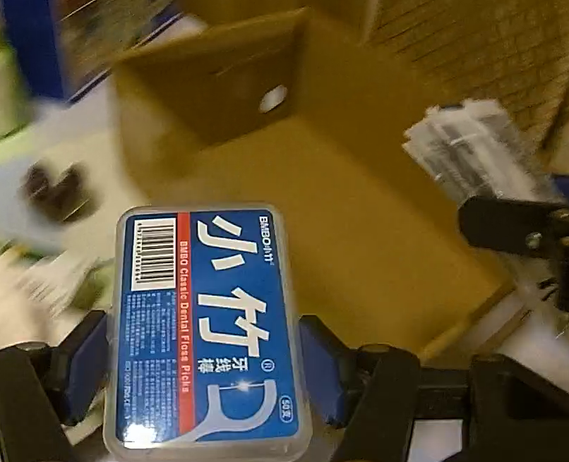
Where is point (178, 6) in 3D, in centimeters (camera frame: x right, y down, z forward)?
(-15.2, -33.7, 73.2)

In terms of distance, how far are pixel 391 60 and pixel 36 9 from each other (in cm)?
36.6

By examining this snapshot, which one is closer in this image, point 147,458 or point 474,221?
point 147,458

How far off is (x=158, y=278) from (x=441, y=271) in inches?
13.78

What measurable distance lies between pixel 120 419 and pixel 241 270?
0.184 ft

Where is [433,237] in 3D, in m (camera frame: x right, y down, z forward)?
(0.139, 0.007, 0.480)

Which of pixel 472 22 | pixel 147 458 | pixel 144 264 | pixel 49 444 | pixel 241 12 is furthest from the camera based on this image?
pixel 241 12

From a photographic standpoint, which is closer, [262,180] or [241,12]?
[262,180]

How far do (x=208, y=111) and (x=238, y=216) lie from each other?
35.2 centimetres

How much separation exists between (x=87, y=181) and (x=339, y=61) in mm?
270

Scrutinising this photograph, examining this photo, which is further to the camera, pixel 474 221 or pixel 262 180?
pixel 262 180

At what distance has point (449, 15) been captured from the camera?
2.737ft

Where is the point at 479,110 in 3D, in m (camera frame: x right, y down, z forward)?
(0.085, -0.050, 0.214)

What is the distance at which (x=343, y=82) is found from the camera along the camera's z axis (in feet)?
1.65

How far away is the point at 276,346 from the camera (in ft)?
0.47

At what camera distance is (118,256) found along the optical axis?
15.4 centimetres

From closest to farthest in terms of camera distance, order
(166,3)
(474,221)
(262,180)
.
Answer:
(474,221) < (262,180) < (166,3)

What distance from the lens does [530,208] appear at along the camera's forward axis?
0.16m

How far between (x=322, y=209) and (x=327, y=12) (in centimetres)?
67.4

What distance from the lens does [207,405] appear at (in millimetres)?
130

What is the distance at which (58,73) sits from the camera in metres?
0.53

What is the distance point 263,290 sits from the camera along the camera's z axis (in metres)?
0.15

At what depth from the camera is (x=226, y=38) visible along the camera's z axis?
0.45 meters
